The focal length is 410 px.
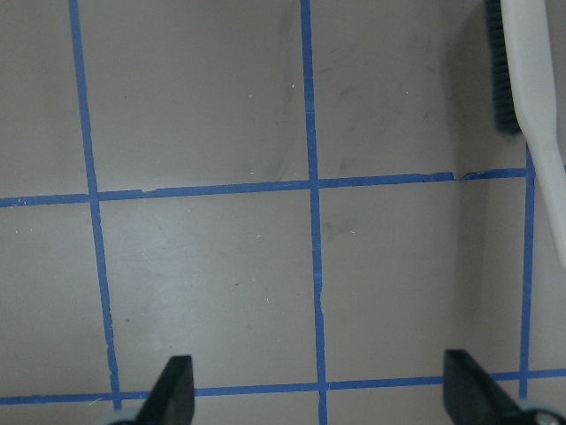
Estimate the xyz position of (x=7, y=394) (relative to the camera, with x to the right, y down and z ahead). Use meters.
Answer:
(-0.332, 0.217, 0.489)

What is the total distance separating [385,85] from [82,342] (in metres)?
0.448

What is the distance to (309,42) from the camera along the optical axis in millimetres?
429

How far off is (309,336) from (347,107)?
26.1 centimetres

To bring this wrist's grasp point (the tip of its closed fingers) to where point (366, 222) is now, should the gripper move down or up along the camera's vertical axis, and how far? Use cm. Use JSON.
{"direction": "up", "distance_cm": 4.8}

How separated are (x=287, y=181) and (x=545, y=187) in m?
0.250

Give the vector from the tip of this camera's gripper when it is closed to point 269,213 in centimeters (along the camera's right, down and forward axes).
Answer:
(-2.9, -5.8, 29.5)

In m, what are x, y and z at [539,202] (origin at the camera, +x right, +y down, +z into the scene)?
(0.283, -0.013, 0.452)

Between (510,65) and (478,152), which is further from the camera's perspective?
(478,152)

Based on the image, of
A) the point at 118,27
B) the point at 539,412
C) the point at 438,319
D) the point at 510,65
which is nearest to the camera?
the point at 539,412

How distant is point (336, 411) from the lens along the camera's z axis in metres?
0.490

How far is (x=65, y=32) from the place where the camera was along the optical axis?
1.405 ft

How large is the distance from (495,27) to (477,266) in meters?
0.256

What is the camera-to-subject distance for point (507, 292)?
467mm

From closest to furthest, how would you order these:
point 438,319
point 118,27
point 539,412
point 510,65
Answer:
point 539,412
point 510,65
point 118,27
point 438,319

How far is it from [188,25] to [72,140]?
0.578 feet

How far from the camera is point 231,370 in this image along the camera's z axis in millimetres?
483

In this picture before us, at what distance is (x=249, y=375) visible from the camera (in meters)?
0.484

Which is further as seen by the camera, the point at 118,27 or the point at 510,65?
the point at 118,27

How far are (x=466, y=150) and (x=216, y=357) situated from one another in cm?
36.6

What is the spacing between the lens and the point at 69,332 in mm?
477

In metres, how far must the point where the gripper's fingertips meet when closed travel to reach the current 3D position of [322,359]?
0.340

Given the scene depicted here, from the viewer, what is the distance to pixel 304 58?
43.1 cm

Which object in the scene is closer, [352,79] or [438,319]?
[352,79]

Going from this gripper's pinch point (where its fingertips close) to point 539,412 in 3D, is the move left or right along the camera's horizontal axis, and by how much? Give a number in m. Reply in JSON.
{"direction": "right", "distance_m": 0.054}

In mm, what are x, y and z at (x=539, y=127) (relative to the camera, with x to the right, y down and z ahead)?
(242, -81, 387)

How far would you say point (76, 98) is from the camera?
43.8 cm
